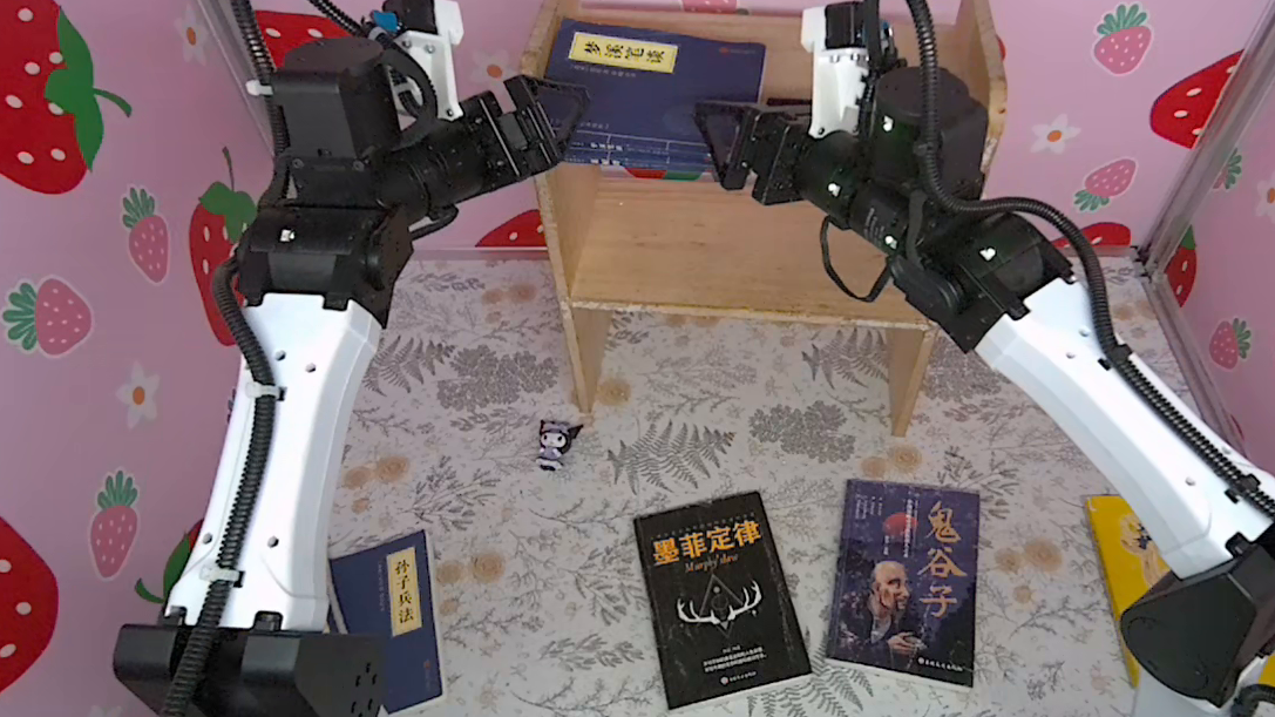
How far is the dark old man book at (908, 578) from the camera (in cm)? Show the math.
Actual size ≈ 20.8 cm
Opposite edges: (898, 675), (917, 482)
Size in the image = √((917 - 898)² + (675 - 482)²) = 194 px
Focal length ≈ 860 px
Depth = focal length × actual size / size in the image = 860 × 20.8 / 194 = 92.2 cm
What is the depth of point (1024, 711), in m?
0.844
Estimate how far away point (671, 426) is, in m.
1.057
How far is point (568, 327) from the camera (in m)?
0.941
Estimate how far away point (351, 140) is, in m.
0.506
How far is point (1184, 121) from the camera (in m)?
1.113
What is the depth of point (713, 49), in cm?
75.2
